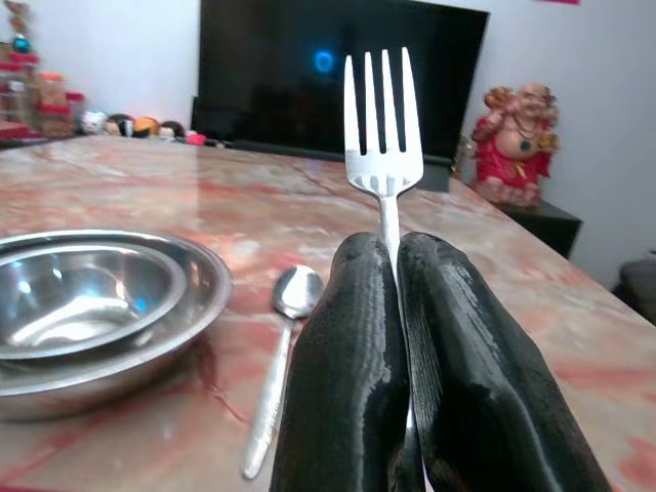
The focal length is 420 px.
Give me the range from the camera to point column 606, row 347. Roughly 33.9 cm.
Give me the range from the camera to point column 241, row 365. Roughly 26.1 cm.
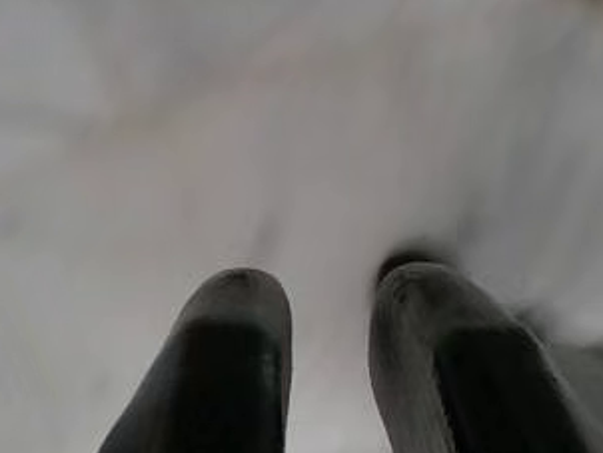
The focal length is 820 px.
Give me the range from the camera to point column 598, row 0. Roughly 65.9 cm.
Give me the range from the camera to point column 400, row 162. Roughly 66.9 cm.
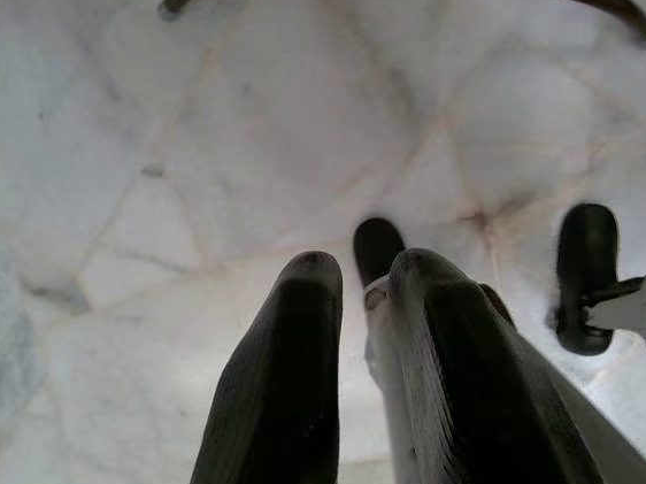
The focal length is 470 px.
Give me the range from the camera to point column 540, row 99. Roughly 62.0 cm.
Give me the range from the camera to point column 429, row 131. Roughly 64.0 cm.
